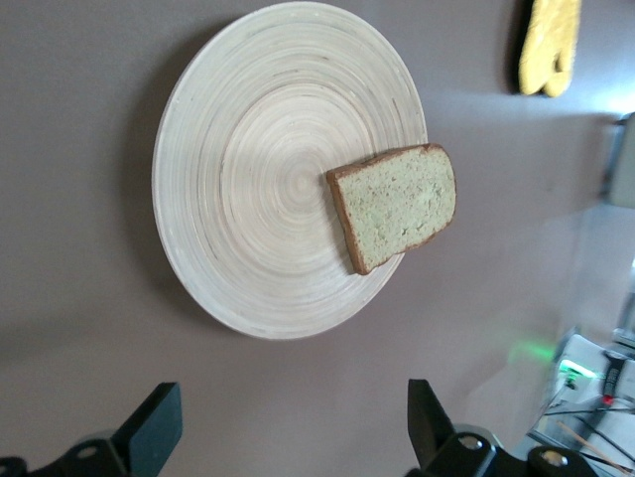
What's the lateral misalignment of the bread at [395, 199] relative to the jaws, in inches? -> From here, 3.5 in to the right.
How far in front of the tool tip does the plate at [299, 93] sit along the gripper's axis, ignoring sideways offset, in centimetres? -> About 19.7 cm.
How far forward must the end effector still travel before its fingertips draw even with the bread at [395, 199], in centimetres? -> Still 25.6 cm.
